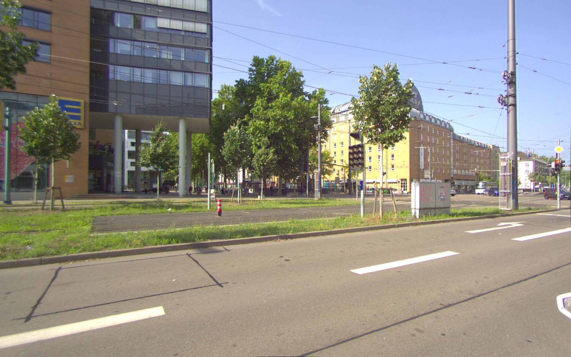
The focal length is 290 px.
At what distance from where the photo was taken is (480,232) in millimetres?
8499

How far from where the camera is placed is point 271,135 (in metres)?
42.4

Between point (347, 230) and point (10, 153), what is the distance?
35.9 meters

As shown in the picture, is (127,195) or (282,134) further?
(282,134)

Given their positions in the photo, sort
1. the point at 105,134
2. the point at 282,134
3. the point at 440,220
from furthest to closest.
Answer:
the point at 105,134, the point at 282,134, the point at 440,220

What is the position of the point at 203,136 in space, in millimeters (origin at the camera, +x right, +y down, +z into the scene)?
(-16627, -8507, 58086)

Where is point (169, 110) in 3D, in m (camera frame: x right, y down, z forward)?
(-14.87, -8.50, 36.88)

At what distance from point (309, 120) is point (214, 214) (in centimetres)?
2956

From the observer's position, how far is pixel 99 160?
36809 mm

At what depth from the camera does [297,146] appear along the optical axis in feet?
157

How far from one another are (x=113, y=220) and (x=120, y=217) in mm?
1635

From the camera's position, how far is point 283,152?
1711 inches

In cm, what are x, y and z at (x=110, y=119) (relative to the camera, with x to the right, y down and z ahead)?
(-2409, -800, 3987)

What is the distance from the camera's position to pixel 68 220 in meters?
11.9

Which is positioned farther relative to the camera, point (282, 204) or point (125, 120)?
point (125, 120)

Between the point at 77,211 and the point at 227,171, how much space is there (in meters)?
50.7

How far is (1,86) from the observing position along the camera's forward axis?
609 centimetres

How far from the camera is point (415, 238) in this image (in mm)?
7668

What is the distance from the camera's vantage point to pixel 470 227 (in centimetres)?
956

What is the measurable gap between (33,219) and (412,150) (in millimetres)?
80781

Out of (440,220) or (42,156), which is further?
(42,156)

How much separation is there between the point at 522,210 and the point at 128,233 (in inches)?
708

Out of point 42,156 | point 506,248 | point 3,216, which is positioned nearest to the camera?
point 506,248
